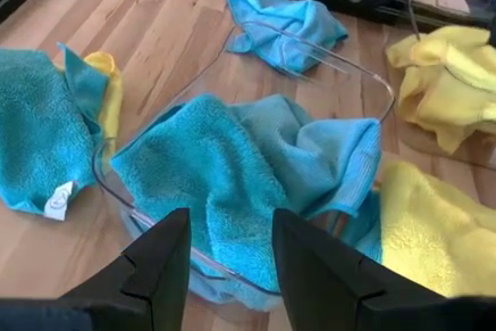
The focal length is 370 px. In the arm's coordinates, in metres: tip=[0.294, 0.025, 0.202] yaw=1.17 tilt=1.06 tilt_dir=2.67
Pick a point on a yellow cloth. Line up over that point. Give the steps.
Yellow cloth: pixel (470, 249)
Going straight down, the gripper lands: below the image
Gap right in the image ≈ 0.213 m
Gap up in the image ≈ 0.076 m
Image right, in the arm's axes = (cos(yaw), sin(yaw)) = (cos(1.17), sin(1.17)) = (0.390, 0.921)
Image up, in the arm's axes = (-sin(yaw), cos(yaw)) = (-0.921, 0.390)
Move = gap right × image right + gap up × image up = 0.213 × (0.390, 0.921) + 0.076 × (-0.921, 0.390) = (0.013, 0.226) m
New position = tip + move = (0.294, 0.025) + (0.013, 0.226) = (0.307, 0.251) m
Length of the move = √(0.013² + 0.226²) = 0.226 m
Lined up before the move (within 0.02 m)? 0.226 ≥ 0.02, so no
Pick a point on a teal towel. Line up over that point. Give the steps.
Teal towel: pixel (3, 126)
Going straight down, the gripper lands: below the image
Gap right in the image ≈ -0.176 m
Gap up in the image ≈ 0.188 m
Image right, in the arm's axes = (cos(yaw), sin(yaw)) = (cos(1.17), sin(1.17)) = (0.390, 0.921)
Image up, in the arm's axes = (-sin(yaw), cos(yaw)) = (-0.921, 0.390)
Move = gap right × image right + gap up × image up = -0.176 × (0.390, 0.921) + 0.188 × (-0.921, 0.390) = (-0.242, -0.089) m
New position = tip + move = (0.294, 0.025) + (-0.242, -0.089) = (0.052, -0.064) m
Length of the move = √((-0.242)² + (-0.089)²) = 0.258 m
Lined up before the move (within 0.02 m)? 0.258 ≥ 0.02, so no
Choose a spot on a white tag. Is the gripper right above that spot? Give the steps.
White tag: pixel (55, 209)
Going straight down, the gripper lands: below the image
Gap right in the image ≈ -0.119 m
Gap up in the image ≈ 0.122 m
Image right, in the arm's axes = (cos(yaw), sin(yaw)) = (cos(1.17), sin(1.17)) = (0.390, 0.921)
Image up, in the arm's axes = (-sin(yaw), cos(yaw)) = (-0.921, 0.390)
Move = gap right × image right + gap up × image up = -0.119 × (0.390, 0.921) + 0.122 × (-0.921, 0.390) = (-0.159, -0.062) m
New position = tip + move = (0.294, 0.025) + (-0.159, -0.062) = (0.135, -0.037) m
Length of the move = √((-0.159)² + (-0.062)²) = 0.171 m
Lined up (within 0.02 m)? 0.171 ≥ 0.02, so no
